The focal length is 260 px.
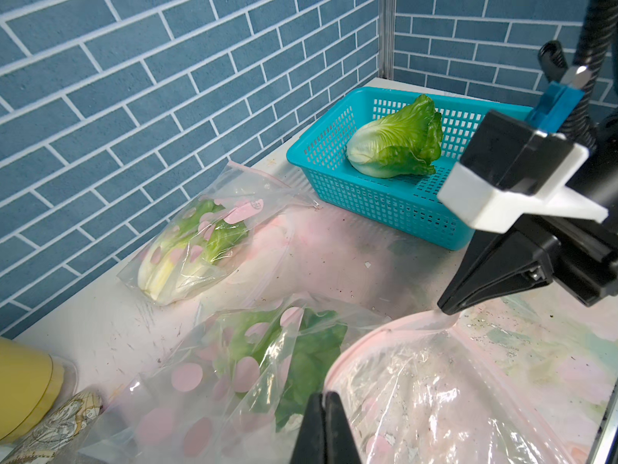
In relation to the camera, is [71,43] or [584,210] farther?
[71,43]

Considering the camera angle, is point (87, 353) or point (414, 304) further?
point (87, 353)

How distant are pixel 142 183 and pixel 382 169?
0.46m

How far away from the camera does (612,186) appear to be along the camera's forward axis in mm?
140

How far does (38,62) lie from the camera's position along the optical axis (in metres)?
0.38

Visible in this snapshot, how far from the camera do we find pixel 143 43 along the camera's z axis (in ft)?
1.46

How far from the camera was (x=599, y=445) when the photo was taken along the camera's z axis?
0.23 metres

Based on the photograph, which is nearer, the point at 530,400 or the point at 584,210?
the point at 584,210

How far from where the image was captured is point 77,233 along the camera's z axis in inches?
19.10

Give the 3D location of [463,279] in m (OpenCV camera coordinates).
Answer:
(0.118, 0.034, 0.188)

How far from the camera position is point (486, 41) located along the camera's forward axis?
609 millimetres

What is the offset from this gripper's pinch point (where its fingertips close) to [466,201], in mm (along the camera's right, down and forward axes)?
(73, -70, 35)

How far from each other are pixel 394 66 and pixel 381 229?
599mm

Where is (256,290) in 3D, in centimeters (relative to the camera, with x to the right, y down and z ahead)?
(-8.5, 9.2, 43.1)

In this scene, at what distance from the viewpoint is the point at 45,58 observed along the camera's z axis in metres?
0.38

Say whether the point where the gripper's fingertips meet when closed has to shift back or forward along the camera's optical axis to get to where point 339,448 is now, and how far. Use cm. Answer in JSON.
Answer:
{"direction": "back", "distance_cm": 2.9}

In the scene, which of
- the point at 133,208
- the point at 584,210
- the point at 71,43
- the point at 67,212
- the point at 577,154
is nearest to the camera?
the point at 577,154

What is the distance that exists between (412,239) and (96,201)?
556mm

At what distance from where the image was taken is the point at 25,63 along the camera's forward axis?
37.3 centimetres

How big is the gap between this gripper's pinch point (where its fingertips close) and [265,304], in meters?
0.33

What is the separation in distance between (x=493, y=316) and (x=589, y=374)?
0.347 feet

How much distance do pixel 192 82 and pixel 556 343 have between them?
681mm

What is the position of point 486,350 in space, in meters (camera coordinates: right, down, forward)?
(0.222, 0.138, 0.302)

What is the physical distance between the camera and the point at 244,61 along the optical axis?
1.835 ft

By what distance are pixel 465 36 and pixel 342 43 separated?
30.1 centimetres

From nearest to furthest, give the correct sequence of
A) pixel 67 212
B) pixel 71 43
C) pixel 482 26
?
pixel 71 43, pixel 67 212, pixel 482 26

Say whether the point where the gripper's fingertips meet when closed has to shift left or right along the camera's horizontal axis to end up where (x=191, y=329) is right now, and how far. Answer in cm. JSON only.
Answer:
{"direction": "left", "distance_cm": 18.9}
